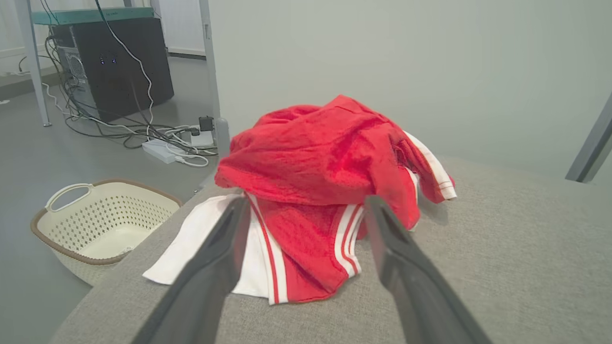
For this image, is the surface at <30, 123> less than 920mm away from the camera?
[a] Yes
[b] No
[b] No
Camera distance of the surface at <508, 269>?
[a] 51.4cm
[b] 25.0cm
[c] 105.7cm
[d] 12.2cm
[b] 25.0cm
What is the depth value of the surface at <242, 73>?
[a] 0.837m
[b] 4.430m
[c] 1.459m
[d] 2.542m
[a] 0.837m
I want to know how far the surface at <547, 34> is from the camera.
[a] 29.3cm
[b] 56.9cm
[b] 56.9cm
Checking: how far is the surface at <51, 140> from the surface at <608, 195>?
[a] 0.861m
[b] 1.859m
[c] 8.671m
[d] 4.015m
[b] 1.859m
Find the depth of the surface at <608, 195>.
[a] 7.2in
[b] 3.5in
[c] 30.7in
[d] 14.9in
[d] 14.9in
